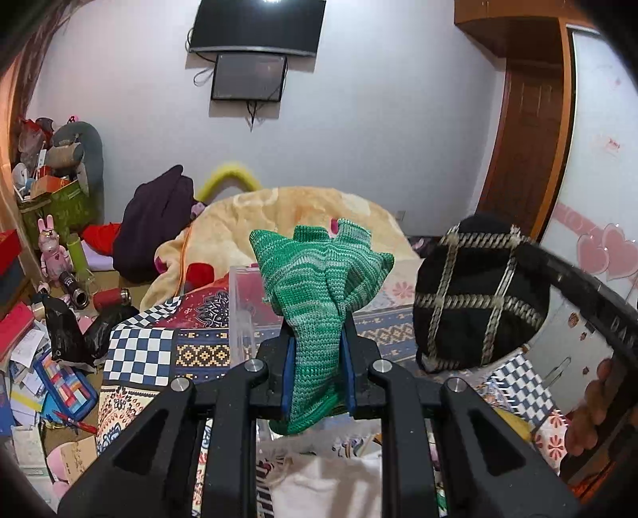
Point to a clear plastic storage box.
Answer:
(243, 303)

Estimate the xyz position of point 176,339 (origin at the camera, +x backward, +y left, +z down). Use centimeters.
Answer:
(-21.8, 15.2, 8.7)

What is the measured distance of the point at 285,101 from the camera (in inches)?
47.96

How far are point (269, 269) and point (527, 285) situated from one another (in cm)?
16.1

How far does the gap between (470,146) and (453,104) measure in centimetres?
43.6

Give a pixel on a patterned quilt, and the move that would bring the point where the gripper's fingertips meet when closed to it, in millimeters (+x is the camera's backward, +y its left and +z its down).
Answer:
(199,351), offset (-86, 122, 61)

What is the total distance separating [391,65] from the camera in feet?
3.976

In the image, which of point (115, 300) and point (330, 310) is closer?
point (330, 310)

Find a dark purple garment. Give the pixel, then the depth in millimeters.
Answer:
(156, 223), 612 millimeters

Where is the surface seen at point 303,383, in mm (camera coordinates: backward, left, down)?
(-91, 7, 52)

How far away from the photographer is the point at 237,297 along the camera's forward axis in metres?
0.192

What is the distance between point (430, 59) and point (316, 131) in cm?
108.9

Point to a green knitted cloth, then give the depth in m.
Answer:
[319,279], 0.108 m

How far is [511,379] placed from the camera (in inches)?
8.43

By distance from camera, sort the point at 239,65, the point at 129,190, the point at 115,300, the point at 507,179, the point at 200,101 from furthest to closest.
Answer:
the point at 507,179 → the point at 129,190 → the point at 200,101 → the point at 239,65 → the point at 115,300

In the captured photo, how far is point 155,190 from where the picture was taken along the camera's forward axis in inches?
27.18

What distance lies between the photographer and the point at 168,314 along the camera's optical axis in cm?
31.9

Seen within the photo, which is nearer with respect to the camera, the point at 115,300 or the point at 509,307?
the point at 509,307

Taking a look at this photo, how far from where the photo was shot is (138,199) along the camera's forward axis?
0.669 m

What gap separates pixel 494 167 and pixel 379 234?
185.5 centimetres

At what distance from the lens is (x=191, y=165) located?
1.258 m

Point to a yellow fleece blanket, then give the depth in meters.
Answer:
(279, 215), 0.735 meters
